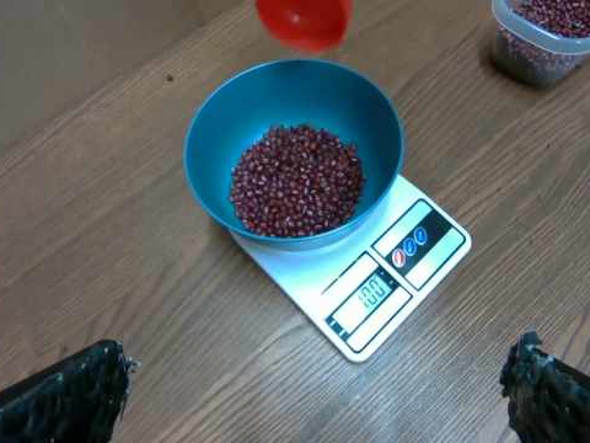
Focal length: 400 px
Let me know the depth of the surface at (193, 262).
roughly 38.0 centimeters

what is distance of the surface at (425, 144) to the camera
roughly 40.7 centimeters

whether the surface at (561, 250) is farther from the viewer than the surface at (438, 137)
nope

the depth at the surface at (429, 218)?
roughly 35.0 centimeters

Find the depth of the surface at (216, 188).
roughly 34.1 centimeters

